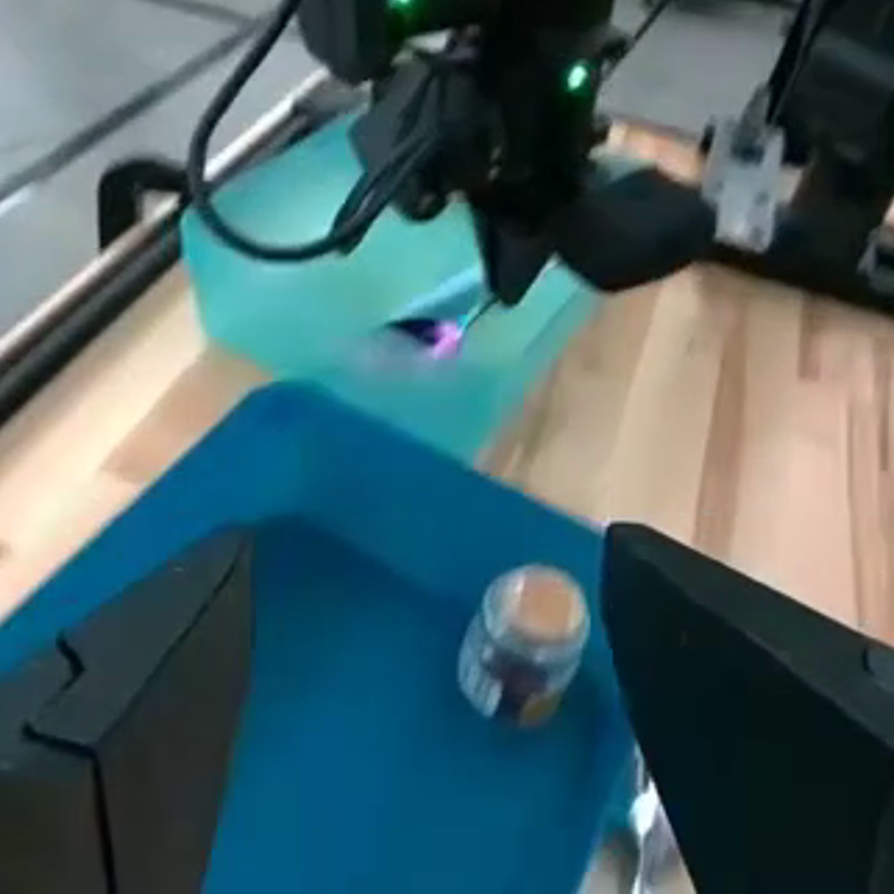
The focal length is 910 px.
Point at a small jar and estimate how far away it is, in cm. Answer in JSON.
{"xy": [527, 644], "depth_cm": 30.8}
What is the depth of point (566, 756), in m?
0.335
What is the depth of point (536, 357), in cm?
47.0
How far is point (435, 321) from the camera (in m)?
0.514
